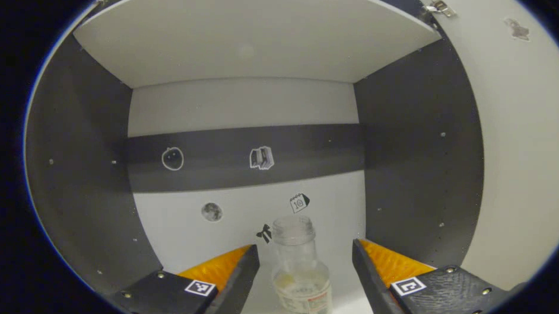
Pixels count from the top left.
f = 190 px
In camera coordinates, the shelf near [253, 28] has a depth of 18.8cm.
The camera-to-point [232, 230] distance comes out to 32.7cm.
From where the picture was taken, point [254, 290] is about 32.7cm away.
